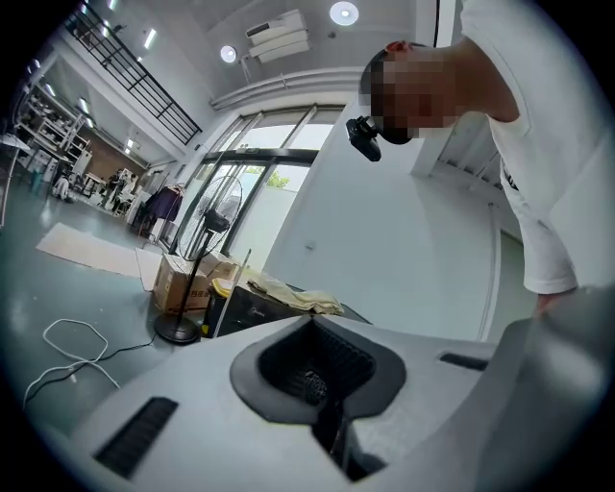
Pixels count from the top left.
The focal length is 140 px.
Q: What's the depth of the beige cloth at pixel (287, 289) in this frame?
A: about 0.517m
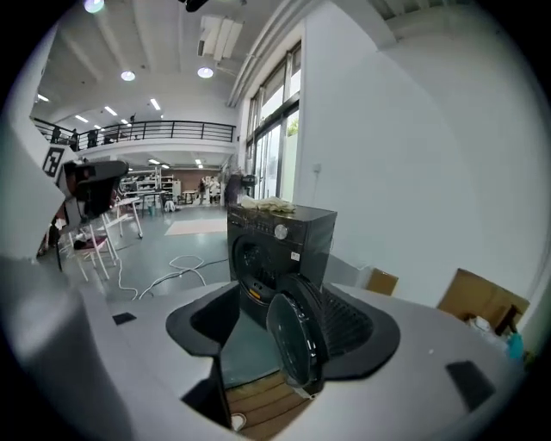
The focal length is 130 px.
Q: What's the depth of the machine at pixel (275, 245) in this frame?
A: about 0.607m
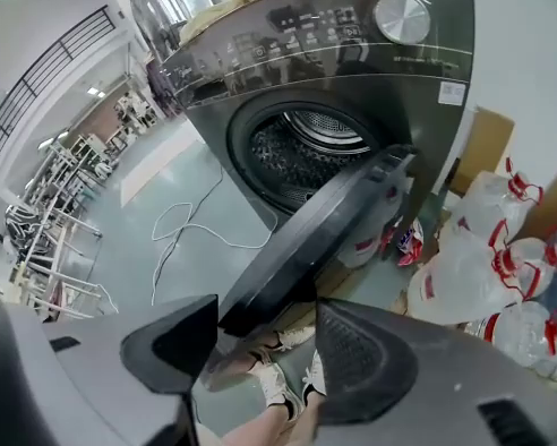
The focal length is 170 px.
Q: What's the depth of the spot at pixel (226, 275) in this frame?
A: about 0.890m
